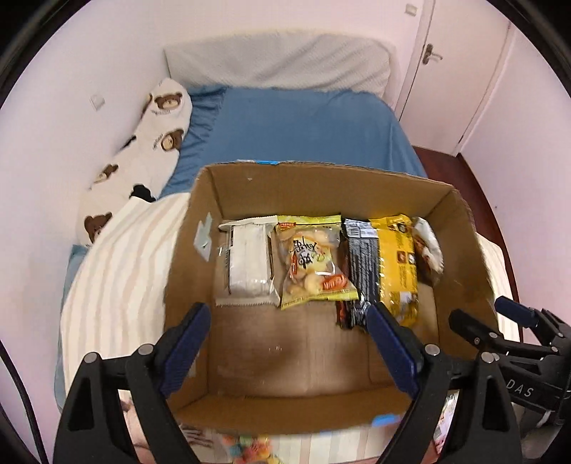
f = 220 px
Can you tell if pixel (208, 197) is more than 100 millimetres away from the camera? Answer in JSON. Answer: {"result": true}
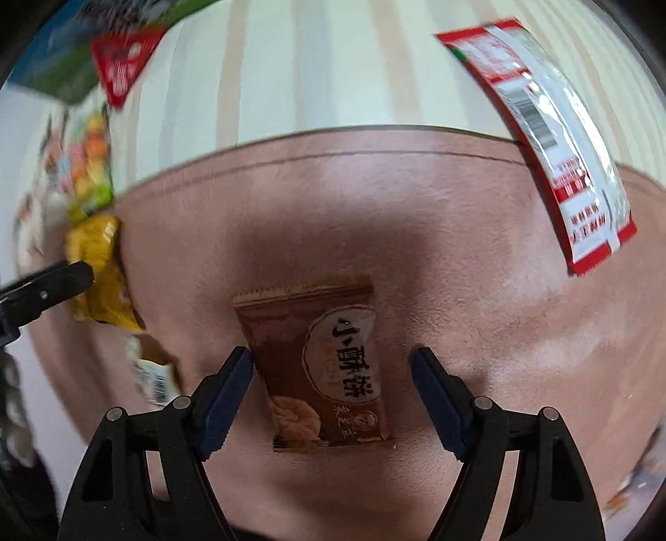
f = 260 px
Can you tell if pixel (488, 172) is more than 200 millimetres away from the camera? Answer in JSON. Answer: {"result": false}
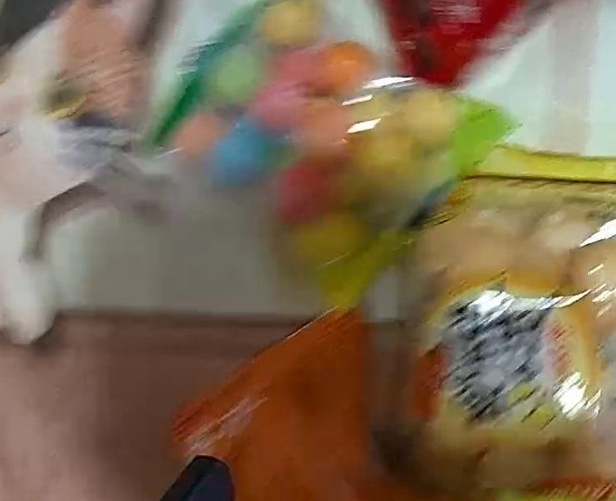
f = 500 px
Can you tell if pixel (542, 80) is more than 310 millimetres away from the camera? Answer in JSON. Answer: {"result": false}
